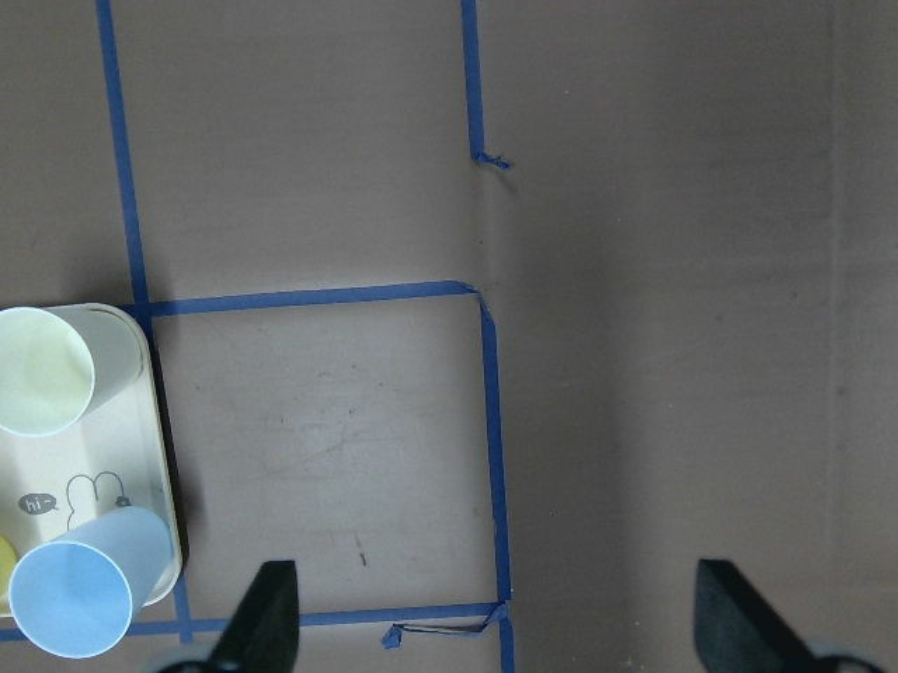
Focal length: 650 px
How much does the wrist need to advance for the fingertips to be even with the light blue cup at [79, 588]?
26.8 cm
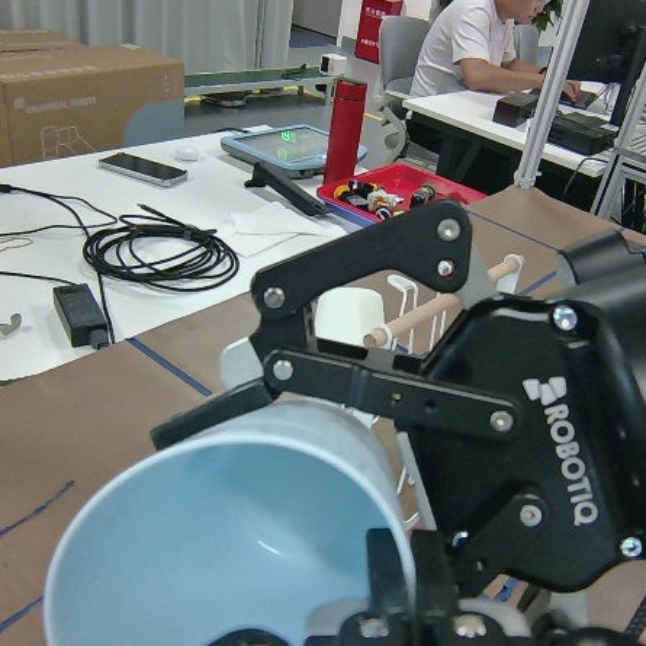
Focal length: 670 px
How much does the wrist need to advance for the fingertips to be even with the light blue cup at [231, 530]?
4.4 cm
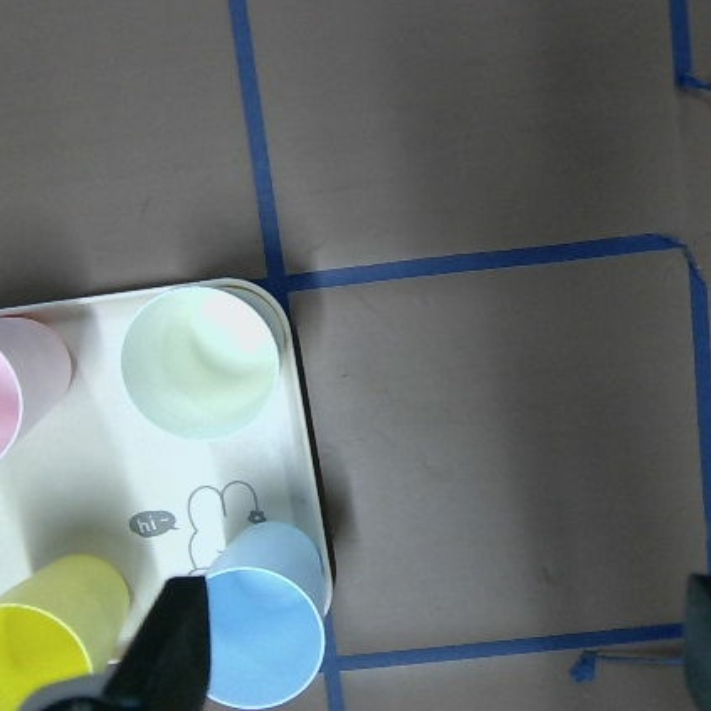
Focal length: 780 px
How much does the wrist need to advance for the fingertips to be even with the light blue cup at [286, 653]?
25.0 cm
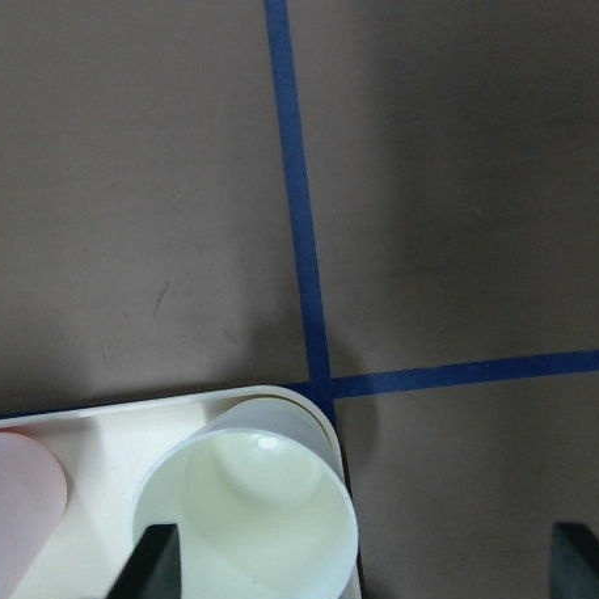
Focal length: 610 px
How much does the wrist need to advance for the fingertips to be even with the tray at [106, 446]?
11.3 cm
